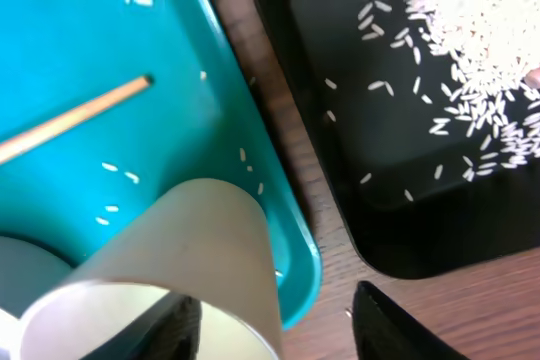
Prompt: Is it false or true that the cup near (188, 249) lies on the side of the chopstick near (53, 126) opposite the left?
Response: true

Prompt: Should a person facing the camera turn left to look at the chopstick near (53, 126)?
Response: no

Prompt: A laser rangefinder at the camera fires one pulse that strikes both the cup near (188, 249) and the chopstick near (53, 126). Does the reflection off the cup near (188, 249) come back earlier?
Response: yes

